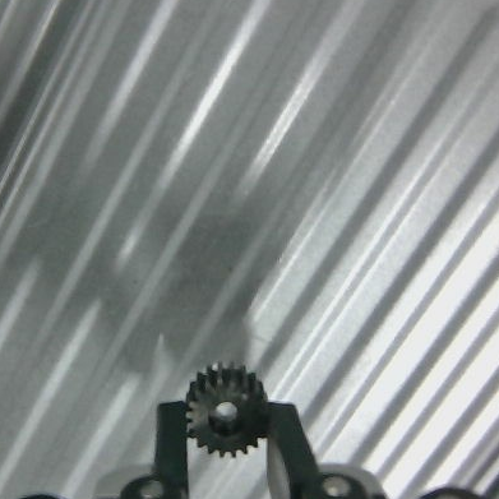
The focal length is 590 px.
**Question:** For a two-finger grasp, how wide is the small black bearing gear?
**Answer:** 0.8 inches

